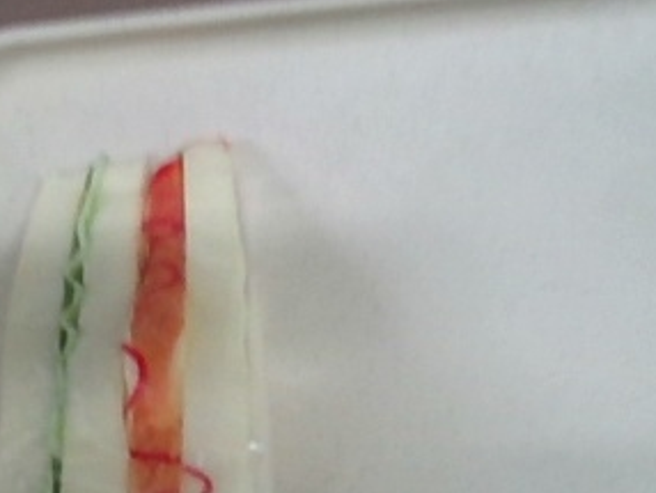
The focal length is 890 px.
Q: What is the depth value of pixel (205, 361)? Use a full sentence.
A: The image puts pixel (205, 361) at a depth of 0.165 meters.
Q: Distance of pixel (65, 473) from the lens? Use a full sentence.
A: The estimated depth of pixel (65, 473) from the camera is 0.148 meters.
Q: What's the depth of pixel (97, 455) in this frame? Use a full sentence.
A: The scene depth at pixel (97, 455) is 0.151 meters.
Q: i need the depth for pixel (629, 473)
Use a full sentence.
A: The depth of pixel (629, 473) is 0.231 meters.
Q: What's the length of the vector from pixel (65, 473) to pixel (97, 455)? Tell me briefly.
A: Straight-line distance, pixel (65, 473) to pixel (97, 455): 0.006 meters.
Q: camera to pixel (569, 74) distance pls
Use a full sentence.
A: From the lens, pixel (569, 74) is about 0.219 meters away.
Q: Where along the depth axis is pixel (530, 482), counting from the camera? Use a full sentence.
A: From where the picture was taken, pixel (530, 482) is about 0.230 meters away.
